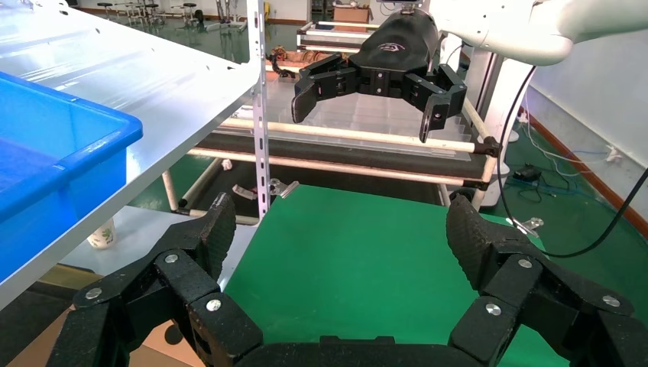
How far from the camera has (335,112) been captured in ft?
3.932

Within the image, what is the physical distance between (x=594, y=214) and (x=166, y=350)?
9.597 feet

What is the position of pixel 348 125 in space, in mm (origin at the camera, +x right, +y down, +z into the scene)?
(82, -210, 1122)

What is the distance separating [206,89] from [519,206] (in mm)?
2493

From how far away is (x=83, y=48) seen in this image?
532 mm

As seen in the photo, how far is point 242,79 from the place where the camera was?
0.566 m

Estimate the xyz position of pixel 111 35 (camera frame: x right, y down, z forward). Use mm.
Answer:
(-382, -273, 591)

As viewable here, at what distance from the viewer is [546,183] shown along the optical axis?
2691 mm

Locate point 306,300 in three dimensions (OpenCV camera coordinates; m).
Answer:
(-0.029, 0.184, 0.541)

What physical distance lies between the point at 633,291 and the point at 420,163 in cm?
169.5

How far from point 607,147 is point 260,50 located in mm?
3086

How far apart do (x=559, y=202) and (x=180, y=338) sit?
2.857 m

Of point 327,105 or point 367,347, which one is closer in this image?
point 367,347

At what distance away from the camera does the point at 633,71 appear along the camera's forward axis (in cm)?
242.7

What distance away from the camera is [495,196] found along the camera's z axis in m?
2.219

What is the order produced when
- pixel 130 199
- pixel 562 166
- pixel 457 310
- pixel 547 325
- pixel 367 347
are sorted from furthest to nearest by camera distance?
pixel 562 166 → pixel 457 310 → pixel 130 199 → pixel 547 325 → pixel 367 347

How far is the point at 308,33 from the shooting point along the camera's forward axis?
219.3 centimetres

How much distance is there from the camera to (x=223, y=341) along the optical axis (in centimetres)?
7.6

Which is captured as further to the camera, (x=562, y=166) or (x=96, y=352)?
(x=562, y=166)

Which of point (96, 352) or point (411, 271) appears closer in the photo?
point (96, 352)

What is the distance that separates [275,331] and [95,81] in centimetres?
44.1

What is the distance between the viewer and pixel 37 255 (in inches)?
9.10

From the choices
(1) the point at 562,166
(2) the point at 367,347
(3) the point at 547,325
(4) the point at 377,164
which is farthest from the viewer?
(1) the point at 562,166
